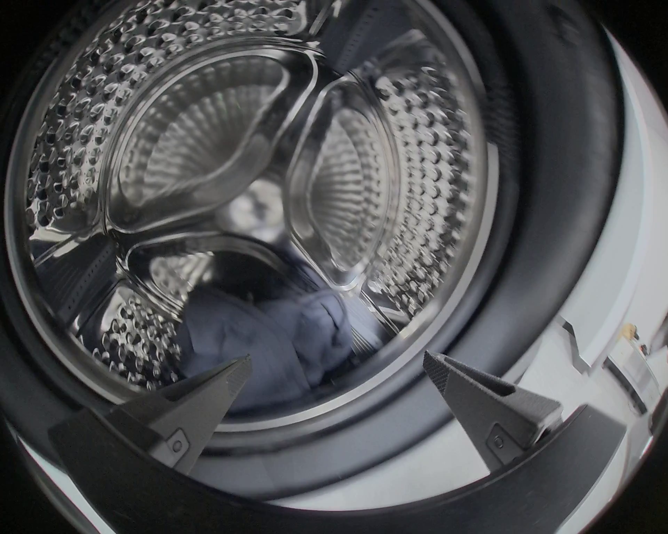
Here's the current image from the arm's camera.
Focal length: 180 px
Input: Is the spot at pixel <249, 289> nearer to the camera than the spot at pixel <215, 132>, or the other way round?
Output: spot at pixel <215, 132>
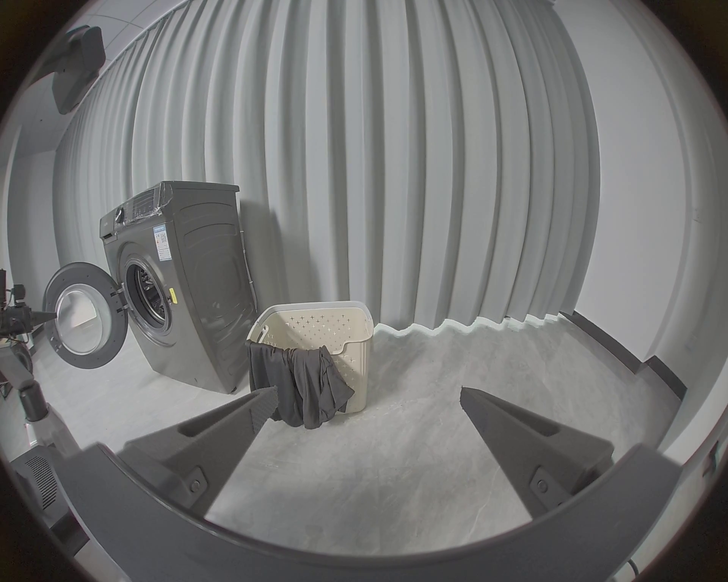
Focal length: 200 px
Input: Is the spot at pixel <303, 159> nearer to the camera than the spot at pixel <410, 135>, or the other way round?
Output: spot at pixel <410, 135>
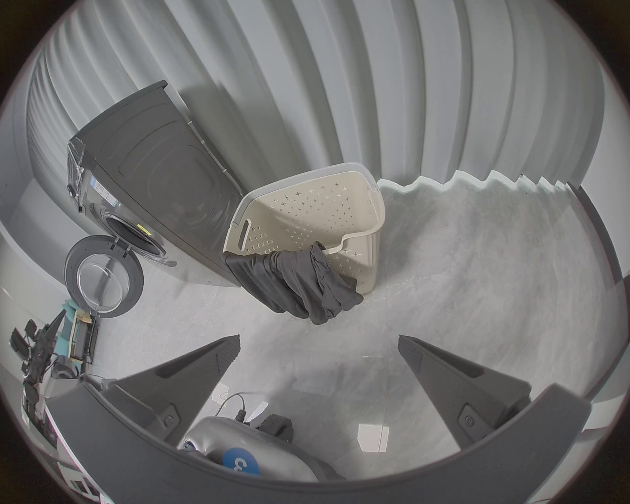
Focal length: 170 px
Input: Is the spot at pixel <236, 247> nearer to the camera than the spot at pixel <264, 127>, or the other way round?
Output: spot at pixel <236, 247>
